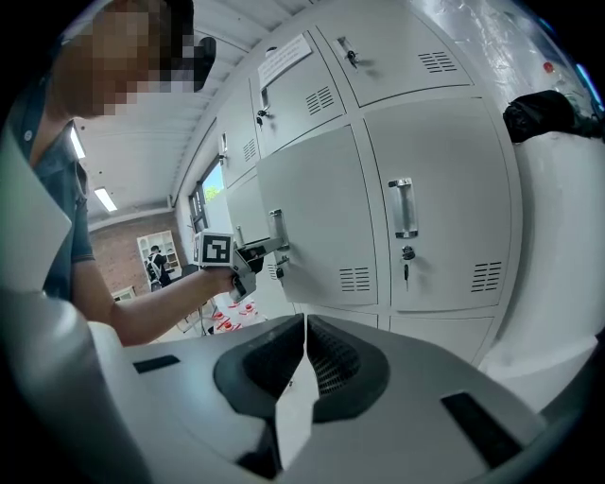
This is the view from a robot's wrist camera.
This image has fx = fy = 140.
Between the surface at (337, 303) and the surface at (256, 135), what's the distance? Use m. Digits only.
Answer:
0.609
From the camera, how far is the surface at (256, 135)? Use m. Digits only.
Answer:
0.415
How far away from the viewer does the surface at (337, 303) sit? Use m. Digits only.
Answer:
0.392
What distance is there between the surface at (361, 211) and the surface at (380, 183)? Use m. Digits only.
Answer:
0.069
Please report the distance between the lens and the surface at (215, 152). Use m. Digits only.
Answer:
1.855
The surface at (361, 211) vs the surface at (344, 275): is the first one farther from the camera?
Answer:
no
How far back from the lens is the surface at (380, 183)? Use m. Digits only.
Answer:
0.258
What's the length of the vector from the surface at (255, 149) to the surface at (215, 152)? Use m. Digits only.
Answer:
2.212
